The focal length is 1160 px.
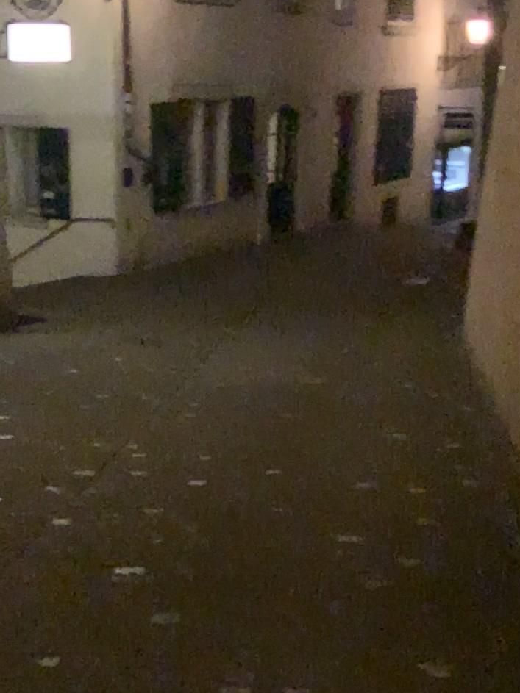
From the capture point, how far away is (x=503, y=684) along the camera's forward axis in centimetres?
334

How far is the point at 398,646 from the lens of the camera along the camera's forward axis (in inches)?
143

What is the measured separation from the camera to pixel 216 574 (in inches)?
171

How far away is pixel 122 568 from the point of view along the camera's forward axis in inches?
173
